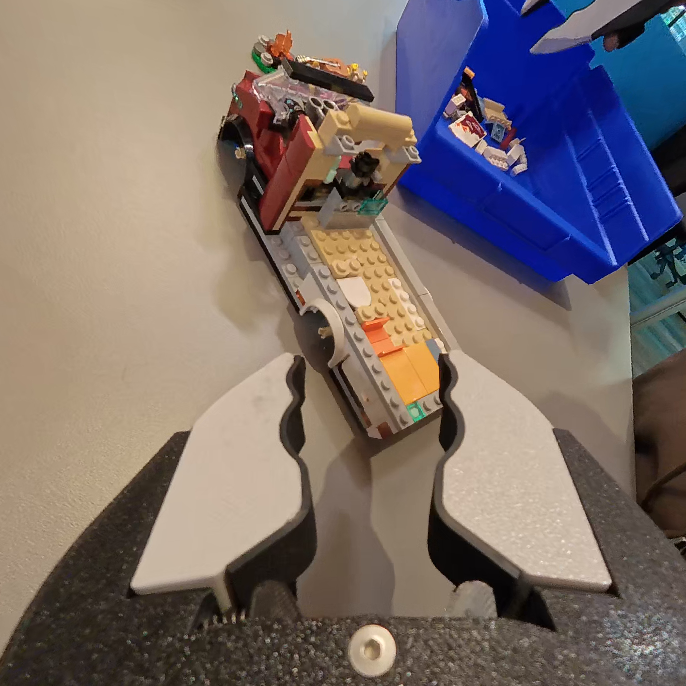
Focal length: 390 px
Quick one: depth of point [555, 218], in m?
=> About 0.296 m from the camera.
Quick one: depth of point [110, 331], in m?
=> About 0.148 m from the camera.
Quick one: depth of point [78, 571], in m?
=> About 0.062 m from the camera.
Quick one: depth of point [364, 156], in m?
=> About 0.180 m from the camera.
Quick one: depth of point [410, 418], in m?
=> About 0.160 m from the camera.
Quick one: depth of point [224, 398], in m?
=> About 0.104 m from the camera.
